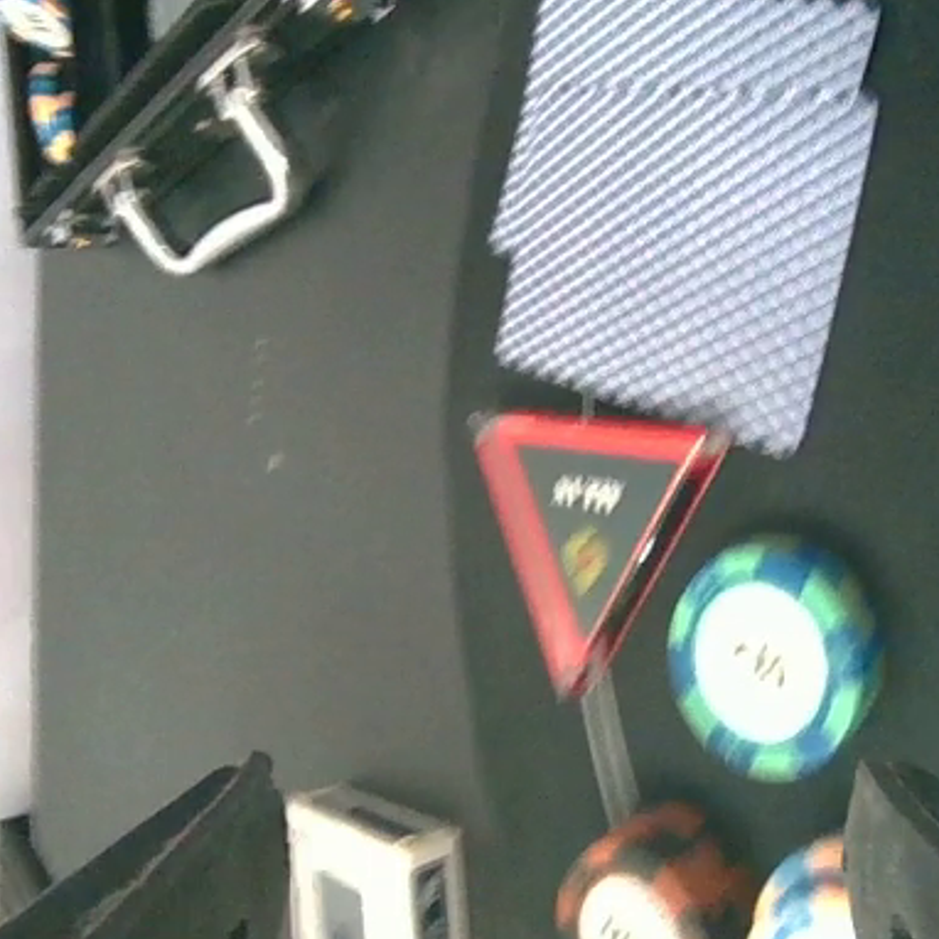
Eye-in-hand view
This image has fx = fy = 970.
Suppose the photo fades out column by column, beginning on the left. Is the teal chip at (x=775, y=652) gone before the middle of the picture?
no
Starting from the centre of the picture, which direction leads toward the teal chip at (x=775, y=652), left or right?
right
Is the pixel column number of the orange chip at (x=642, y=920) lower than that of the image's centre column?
no
